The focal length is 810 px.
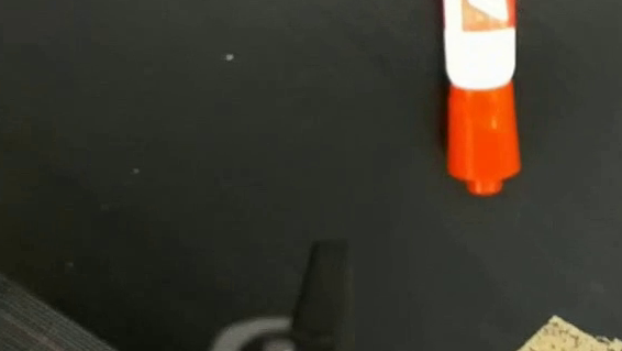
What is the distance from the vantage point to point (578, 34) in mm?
206

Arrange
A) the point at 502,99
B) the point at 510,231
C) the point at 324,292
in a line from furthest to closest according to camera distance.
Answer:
the point at 510,231 > the point at 502,99 > the point at 324,292

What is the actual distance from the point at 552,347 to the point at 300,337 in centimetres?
14.2

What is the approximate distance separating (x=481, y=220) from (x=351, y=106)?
50mm

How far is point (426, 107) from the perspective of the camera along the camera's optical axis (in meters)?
0.213

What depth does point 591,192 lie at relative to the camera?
22.1cm

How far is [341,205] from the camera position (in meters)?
0.223

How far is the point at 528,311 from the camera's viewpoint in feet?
0.767

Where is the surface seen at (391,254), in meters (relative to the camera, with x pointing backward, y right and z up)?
(-0.228, 0.023, -0.023)

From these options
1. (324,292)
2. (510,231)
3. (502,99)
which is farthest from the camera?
(510,231)

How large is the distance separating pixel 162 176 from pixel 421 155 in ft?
0.228

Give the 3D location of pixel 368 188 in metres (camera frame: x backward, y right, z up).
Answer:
(-0.221, 0.016, -0.004)

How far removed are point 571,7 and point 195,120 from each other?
0.102 m

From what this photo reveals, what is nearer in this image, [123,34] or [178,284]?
[123,34]

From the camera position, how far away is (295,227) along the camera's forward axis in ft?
0.740

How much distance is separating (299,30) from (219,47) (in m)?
0.021

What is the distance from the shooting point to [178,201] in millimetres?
223

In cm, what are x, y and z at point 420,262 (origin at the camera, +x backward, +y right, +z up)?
(-22.9, 3.1, -2.5)

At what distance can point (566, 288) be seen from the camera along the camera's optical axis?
23.1 centimetres

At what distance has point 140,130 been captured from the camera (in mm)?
216

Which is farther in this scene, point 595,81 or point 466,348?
point 466,348

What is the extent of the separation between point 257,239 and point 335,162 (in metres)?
0.031

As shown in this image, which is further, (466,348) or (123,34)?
(466,348)
